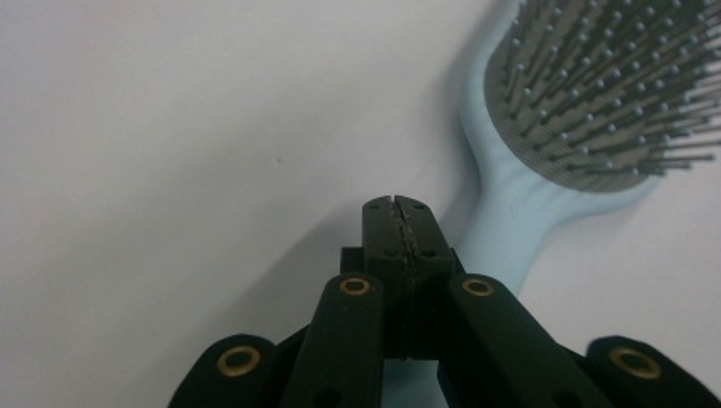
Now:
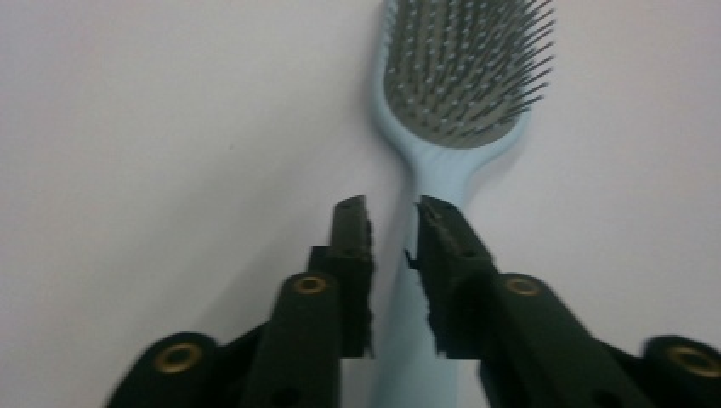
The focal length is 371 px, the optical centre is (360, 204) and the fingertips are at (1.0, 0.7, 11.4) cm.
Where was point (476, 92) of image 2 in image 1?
[625, 114]
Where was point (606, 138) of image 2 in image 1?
out of view
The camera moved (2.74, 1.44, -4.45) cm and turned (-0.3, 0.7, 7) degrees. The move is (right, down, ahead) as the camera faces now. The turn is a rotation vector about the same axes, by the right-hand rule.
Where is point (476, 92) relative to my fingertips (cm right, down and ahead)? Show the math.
In image 1: (625, 114)
Lens distortion: small
Corrected for the turn = (625, 114) rotated by (0.3, -0.7, -7) degrees = (606, 82)
Disparity in x = 606 − 476 = 130 px
Pixels from centre = 606 − 360 = 246 px
Depth = (focal length × move right − pixels from centre × move ahead) ÷ disparity = (371 × 2.74 − 246 × (-4.45)) ÷ 130 = (1016.54 − (-1094.7)) ÷ 130 = 2111.24 ÷ 130 = 16.2 cm
Right of the camera = (x − centre x) × depth ÷ focal length = (476 − 360) × 16.2 ÷ 371 = 5.1 cm
Down from the camera = (y − centre y) × depth ÷ focal length = (92 − 204) × 16.2 ÷ 371 = -4.9 cm
From the fingertips = (right, down, depth) − fingertips = (5.1, -4.9, 16.2) − (1.0, 0.7, 11.4) = (4.1, -5.6, 4.8) cm
Would the fingertips close on that exact spot? no
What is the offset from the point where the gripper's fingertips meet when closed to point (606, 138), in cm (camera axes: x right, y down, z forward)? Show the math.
In image 1: out of view, so can't triangulate
Depth by eye ≈ 17.8 cm
Right of the camera = (x − centre x) × depth ÷ focal length = (606 − 360) × 17.8 ÷ 371 = 11.8 cm
Down from the camera = (y − centre y) × depth ÷ focal length = (138 − 204) × 17.8 ÷ 371 = -3.2 cm
From the fingertips = (right, down, depth) − fingertips = (11.8, -3.2, 17.8) − (1.0, 0.7, 11.4) = (10.8, -3.9, 6.4) cm
Would the fingertips close on that exact spot? no
